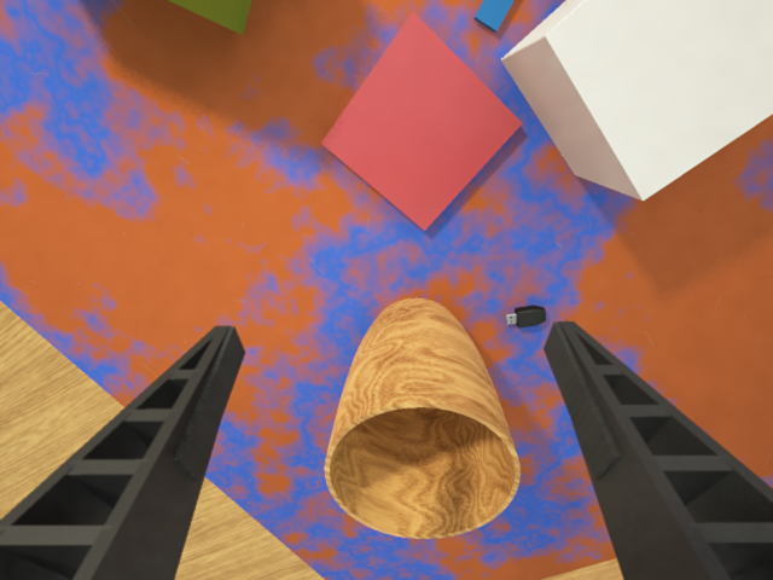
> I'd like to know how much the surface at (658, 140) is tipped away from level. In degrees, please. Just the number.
0
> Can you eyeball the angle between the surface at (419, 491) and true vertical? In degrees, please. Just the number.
1
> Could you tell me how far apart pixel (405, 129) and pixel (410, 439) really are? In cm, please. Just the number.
19.1
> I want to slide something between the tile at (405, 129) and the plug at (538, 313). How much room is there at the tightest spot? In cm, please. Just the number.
8.5
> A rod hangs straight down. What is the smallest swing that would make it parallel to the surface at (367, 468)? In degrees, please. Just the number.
1
